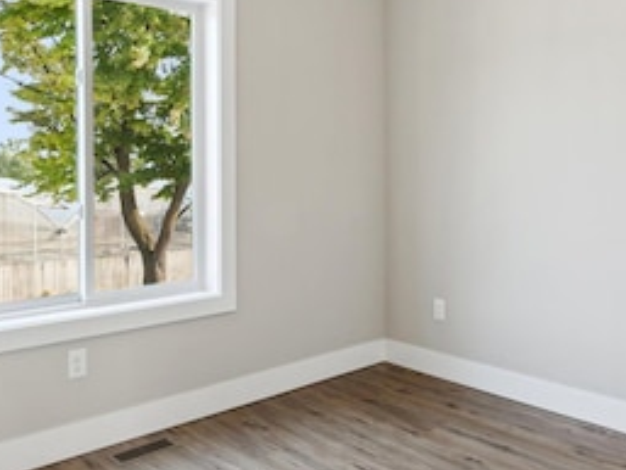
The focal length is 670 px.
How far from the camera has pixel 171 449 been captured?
314 centimetres

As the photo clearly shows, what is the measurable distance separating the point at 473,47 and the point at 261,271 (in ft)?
5.73

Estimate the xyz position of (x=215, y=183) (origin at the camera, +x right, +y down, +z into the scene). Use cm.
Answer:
(-49, -28, 353)

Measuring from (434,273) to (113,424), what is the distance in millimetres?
1935

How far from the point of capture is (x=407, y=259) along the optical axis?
418 centimetres

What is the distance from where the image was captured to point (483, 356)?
376 cm

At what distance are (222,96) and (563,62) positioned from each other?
1771 millimetres

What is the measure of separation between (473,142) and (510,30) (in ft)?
2.14

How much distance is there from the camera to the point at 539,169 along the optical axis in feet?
11.2

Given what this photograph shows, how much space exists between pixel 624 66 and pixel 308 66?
68.1 inches

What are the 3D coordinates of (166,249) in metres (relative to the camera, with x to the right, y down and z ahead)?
(-0.74, 0.06, 3.55)

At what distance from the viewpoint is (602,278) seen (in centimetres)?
318

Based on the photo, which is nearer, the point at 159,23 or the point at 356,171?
the point at 159,23

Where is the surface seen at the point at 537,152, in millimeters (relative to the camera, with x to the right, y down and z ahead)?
(1202, -447, 3413)

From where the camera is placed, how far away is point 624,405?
3128mm

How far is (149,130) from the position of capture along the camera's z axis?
11.2 feet

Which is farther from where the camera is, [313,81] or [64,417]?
[313,81]

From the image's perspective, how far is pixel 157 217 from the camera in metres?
3.50

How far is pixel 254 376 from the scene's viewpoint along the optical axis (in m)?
3.72

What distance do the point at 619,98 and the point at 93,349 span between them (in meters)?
2.72

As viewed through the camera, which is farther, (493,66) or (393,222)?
(393,222)
